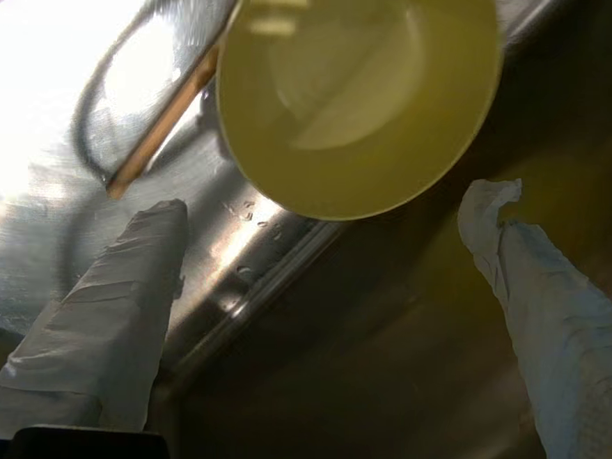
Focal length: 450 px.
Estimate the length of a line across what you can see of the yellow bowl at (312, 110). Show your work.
Actual size ≈ 11.8 cm
Edges: (216, 110), (489, 110)
Size in the image = 489 - 216 = 273 px
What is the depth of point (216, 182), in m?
0.24
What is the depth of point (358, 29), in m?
0.21
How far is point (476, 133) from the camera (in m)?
0.20
